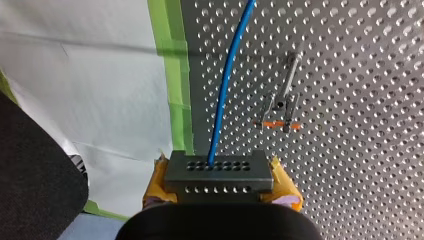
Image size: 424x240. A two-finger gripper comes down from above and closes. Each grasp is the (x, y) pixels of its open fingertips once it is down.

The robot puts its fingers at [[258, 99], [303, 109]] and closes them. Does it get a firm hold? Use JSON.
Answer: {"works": true}

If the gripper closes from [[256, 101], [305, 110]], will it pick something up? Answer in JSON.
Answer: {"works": true}

